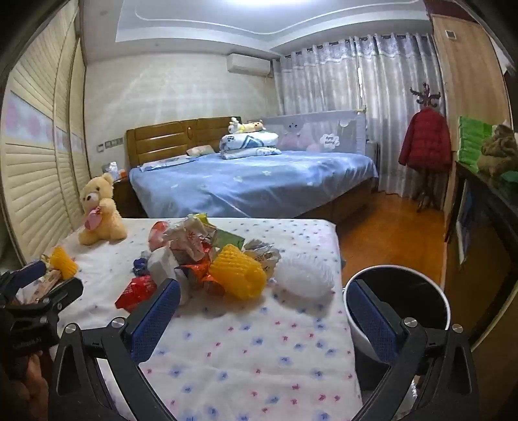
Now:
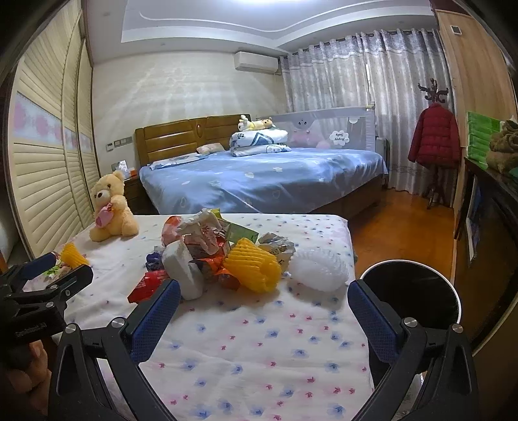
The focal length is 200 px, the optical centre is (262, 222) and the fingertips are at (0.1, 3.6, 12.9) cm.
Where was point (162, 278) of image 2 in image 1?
[148, 284]
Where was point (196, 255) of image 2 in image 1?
[182, 261]
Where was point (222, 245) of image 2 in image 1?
[208, 251]
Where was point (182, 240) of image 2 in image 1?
[168, 246]
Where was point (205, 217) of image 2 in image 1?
[191, 223]
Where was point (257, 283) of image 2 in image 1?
[242, 291]
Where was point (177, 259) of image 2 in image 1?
[162, 266]
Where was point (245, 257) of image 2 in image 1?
[230, 264]
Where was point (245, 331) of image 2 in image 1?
[231, 338]
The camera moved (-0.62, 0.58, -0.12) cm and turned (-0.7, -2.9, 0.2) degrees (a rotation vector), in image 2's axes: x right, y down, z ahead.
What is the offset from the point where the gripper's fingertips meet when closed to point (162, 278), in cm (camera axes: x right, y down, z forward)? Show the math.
Match in image 1: (148, 284)
Lens distortion: too large to triangulate
Depth ≈ 23.5 cm
Right of the camera ≈ -13.4 cm
Down from the camera ≈ 7.4 cm
Offset = (right, down, depth) - fingertips = (-13.4, 7.4, 23.5) - (0.1, 3.6, 12.9) = (-13.5, 3.8, 10.6) cm
Is that point where the fingertips would close? no
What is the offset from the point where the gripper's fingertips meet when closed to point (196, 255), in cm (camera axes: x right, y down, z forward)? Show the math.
Match in image 1: (182, 261)
Lens distortion: small
Corrected for the turn = (182, 261) rotated by (0.7, 2.9, -0.2) degrees = (194, 258)
Disparity in y = 258 - 255 = 3 px, too small to triangulate
Depth ≈ 29.5 cm
Right of the camera ≈ -10.4 cm
Down from the camera ≈ 5.1 cm
Offset = (right, down, depth) - fingertips = (-10.4, 5.1, 29.5) - (0.1, 3.6, 12.9) = (-10.5, 1.5, 16.6) cm
Is that point where the fingertips would close? no
